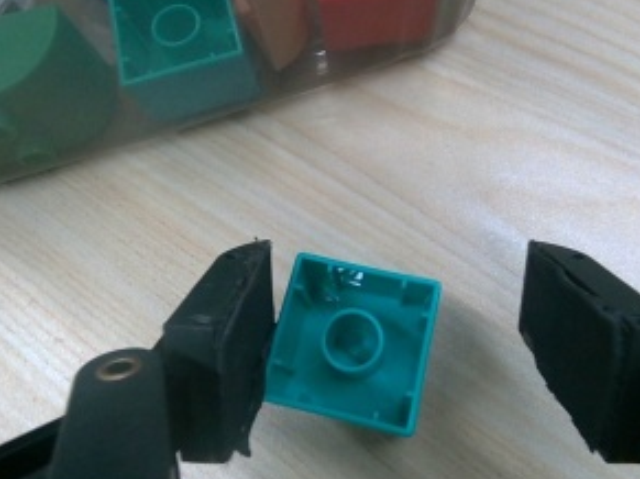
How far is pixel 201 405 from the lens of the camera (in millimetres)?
68

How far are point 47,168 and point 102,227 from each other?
23 mm

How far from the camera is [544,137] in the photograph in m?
0.134

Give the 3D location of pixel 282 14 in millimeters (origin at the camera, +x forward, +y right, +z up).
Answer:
(116, -9, 54)

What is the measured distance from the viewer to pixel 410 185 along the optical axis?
133 millimetres

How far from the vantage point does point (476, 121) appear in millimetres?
138

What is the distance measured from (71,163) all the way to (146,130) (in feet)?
0.088

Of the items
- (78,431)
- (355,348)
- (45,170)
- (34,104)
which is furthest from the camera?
(45,170)

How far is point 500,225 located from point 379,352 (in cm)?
5.8

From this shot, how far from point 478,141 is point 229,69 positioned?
0.071 meters

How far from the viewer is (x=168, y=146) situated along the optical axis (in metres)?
0.148

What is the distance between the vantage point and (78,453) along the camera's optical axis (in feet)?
0.174

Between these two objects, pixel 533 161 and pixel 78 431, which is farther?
pixel 533 161

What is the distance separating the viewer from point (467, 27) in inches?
5.93

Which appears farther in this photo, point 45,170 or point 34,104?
point 45,170

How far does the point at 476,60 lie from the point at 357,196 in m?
0.059

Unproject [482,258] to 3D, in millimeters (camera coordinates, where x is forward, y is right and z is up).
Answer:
(123, 43, -5)

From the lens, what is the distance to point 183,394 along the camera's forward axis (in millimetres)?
68

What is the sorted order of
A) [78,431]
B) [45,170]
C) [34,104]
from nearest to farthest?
[78,431] → [34,104] → [45,170]

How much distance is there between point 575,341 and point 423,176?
70 mm

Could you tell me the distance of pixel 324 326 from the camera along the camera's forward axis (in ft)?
0.314

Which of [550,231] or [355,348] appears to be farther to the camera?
[550,231]

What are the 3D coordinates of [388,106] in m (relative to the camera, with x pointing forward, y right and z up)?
(0.143, 0.021, 0.040)
